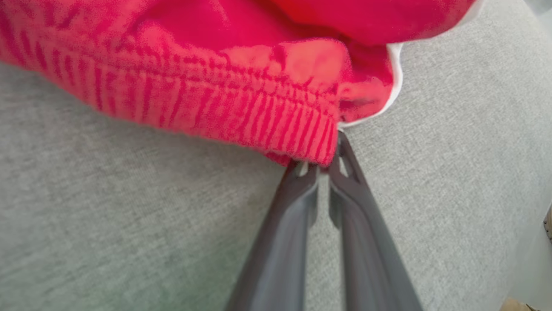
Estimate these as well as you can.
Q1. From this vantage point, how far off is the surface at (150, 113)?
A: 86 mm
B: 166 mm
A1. A

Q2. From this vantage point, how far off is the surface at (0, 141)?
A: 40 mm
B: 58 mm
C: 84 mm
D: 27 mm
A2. C

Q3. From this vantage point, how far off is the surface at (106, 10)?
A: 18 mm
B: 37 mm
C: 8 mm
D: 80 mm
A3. D

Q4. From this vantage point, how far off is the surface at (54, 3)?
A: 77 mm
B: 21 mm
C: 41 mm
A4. A

